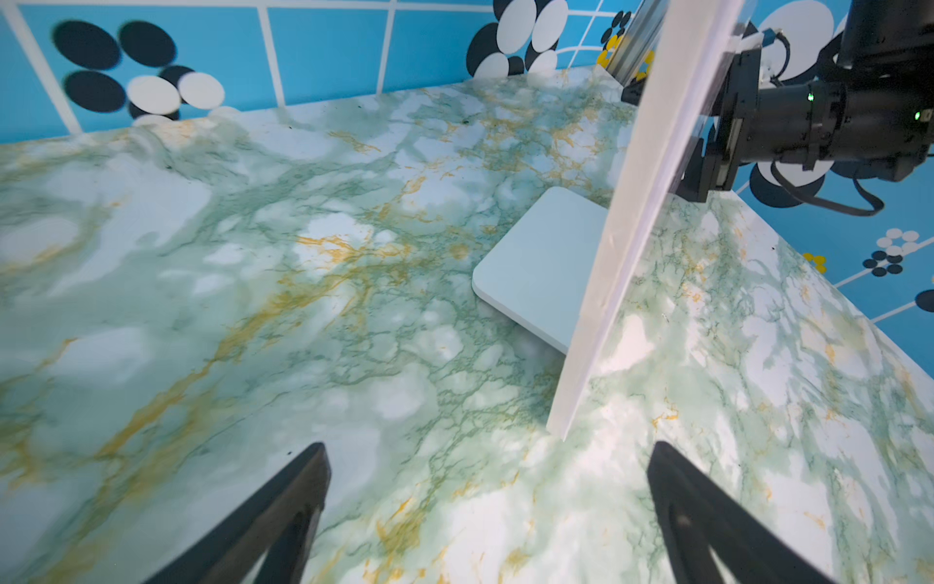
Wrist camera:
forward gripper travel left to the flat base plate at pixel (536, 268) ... 17 centimetres.
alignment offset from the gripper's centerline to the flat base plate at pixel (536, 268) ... 4 centimetres to the right, 2 centimetres down.
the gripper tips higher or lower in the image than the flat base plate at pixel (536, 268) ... Lower.
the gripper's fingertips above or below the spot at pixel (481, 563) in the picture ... Above.
